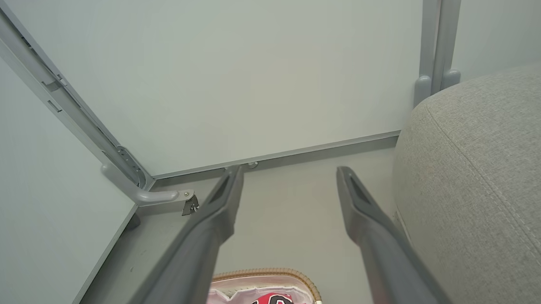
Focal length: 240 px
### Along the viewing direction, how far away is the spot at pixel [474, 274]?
20.9 cm

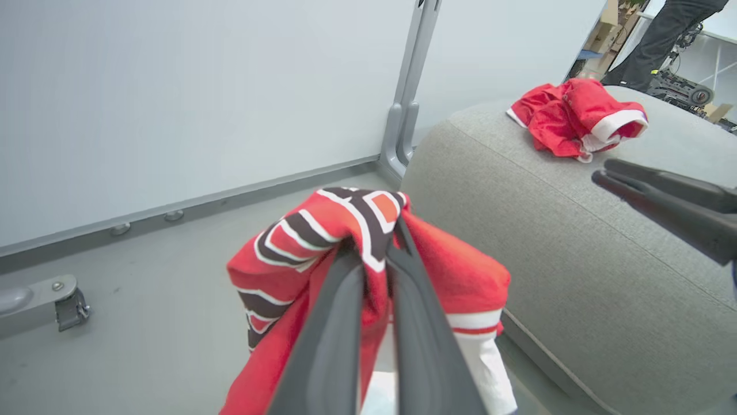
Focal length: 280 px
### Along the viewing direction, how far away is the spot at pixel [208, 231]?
61.6 cm

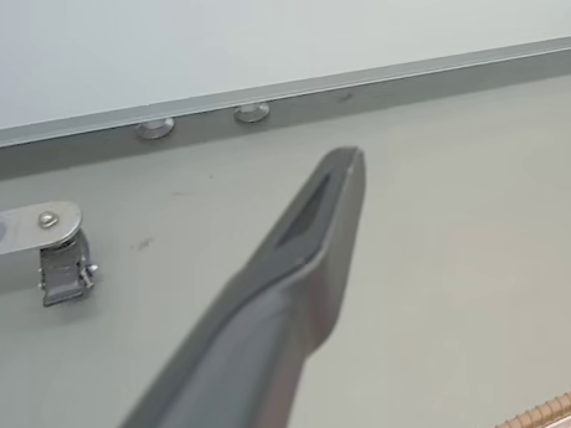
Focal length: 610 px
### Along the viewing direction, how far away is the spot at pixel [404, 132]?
68.9 cm

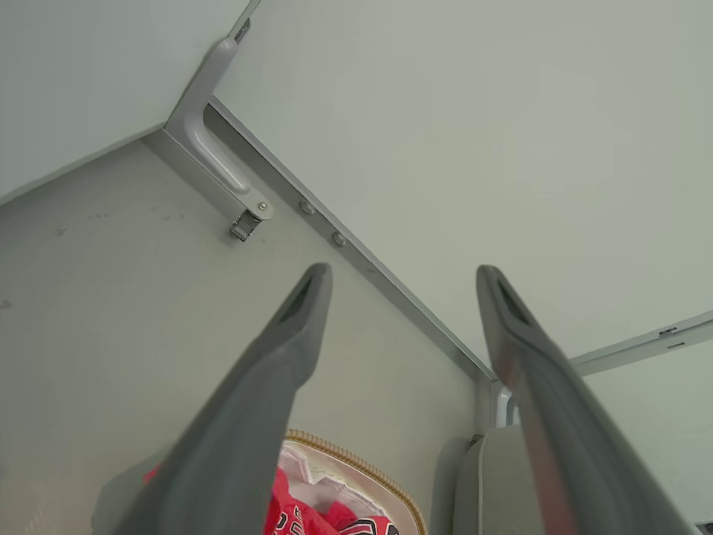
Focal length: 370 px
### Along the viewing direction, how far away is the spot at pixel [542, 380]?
6.8 cm

